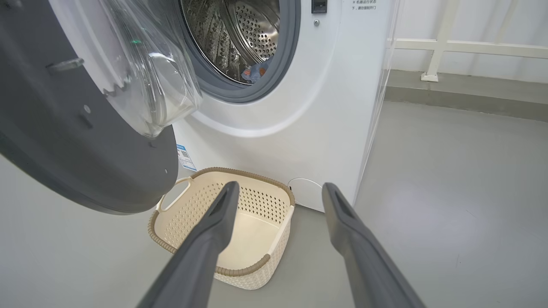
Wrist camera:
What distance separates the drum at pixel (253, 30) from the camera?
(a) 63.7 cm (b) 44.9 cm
a
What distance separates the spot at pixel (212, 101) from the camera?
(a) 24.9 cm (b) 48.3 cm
b
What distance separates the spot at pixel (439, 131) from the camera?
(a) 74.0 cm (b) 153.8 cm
a
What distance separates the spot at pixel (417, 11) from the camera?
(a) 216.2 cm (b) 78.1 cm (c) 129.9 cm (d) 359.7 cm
b
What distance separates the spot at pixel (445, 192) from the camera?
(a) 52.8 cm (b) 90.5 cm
a
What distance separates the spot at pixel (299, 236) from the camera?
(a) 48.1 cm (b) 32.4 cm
a
